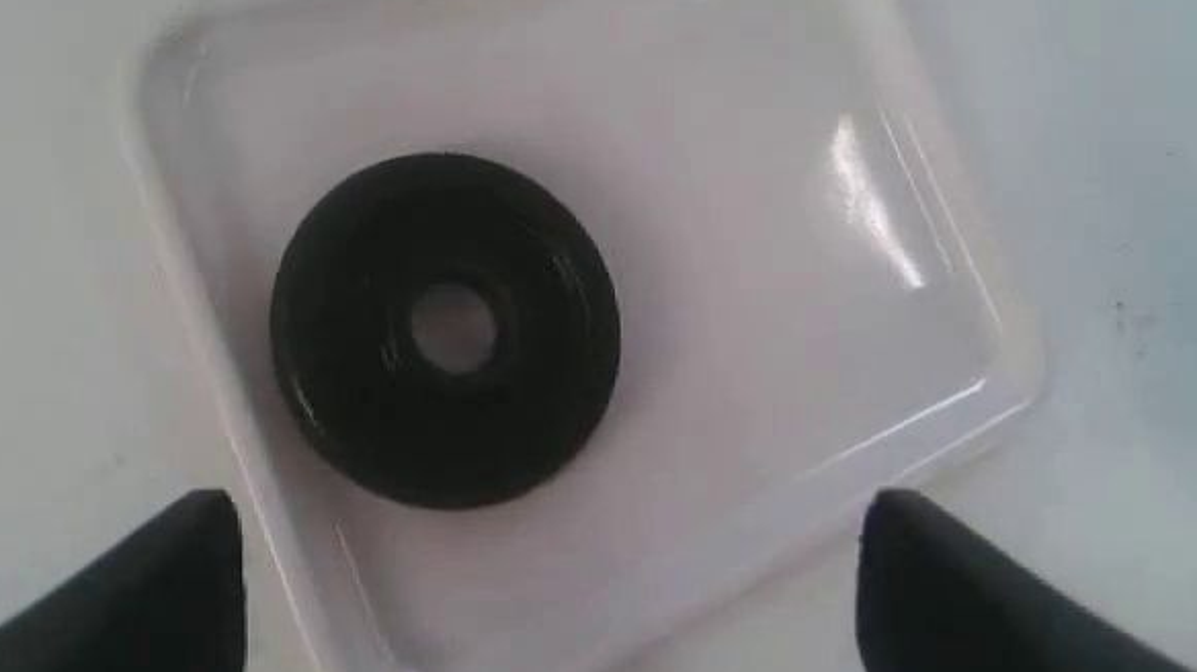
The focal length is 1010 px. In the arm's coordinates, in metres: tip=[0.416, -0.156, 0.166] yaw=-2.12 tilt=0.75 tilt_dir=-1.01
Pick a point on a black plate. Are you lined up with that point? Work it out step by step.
Black plate: at (445, 328)
Going straight down, the gripper lands at: (304, 585)
Gap right in the image ≈ 0.034 m
Gap up in the image ≈ 0.070 m
Image right, in the arm's axes = (cos(yaw), sin(yaw)) = (cos(-2.12), sin(-2.12)) = (-0.522, -0.853)
Image up, in the arm's axes = (-sin(yaw), cos(yaw)) = (0.853, -0.522)
Move = gap right × image right + gap up × image up = 0.034 × (-0.522, -0.853) + 0.070 × (0.853, -0.522) = (0.042, -0.066) m
Goal = tip + move = (0.416, -0.156) + (0.042, -0.066) = (0.458, -0.222) m
Length of the move = √(0.042² + (-0.066)²) = 0.078 m
Lined up (within 0.02 m)? 0.078 ≥ 0.02, so no
